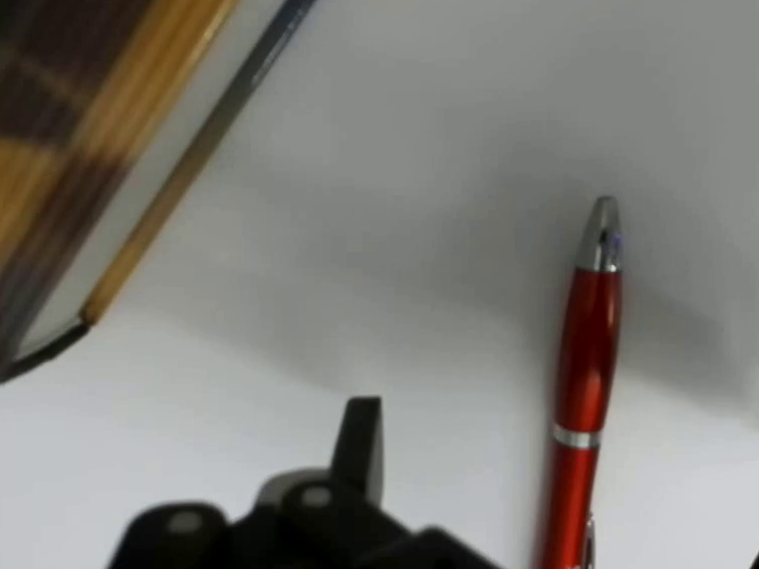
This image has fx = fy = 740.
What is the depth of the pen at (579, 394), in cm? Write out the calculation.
Physical size ≈ 1.3 cm
Edges: (554, 392), (610, 398)
Size in pixels = √((610 − 554)² + (398 − 392)²) = 56 px
Distance from the camera = focal length × physical size ÷ size in pixels = 740 × 1.3 ÷ 56 = 17.2 cm
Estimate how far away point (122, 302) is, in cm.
18.3
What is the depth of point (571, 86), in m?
0.159
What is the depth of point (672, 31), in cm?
15.3
